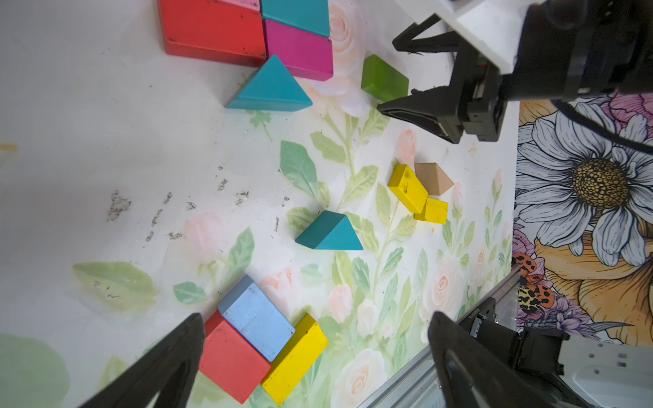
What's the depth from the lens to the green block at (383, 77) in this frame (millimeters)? 237
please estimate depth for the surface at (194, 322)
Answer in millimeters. 89
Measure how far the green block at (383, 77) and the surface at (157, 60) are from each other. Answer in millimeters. 195
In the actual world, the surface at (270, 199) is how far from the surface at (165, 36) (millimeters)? 114
